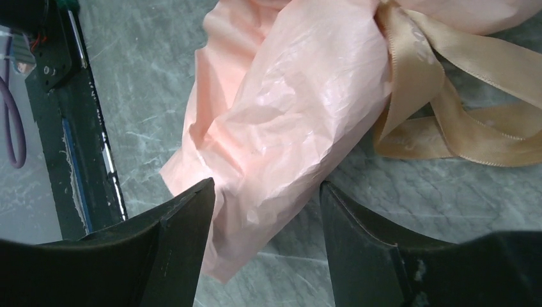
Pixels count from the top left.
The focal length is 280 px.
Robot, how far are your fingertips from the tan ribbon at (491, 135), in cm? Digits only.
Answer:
13.2
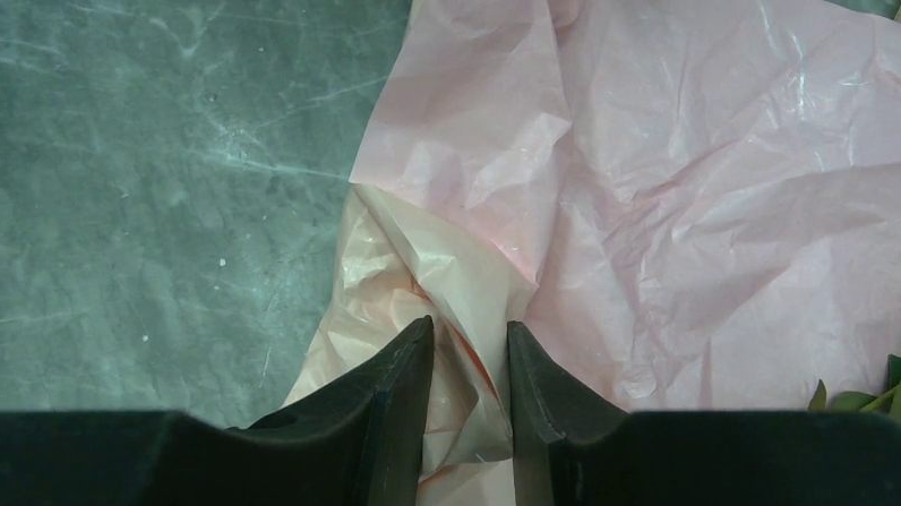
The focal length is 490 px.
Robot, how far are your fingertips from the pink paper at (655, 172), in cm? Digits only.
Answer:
12.1
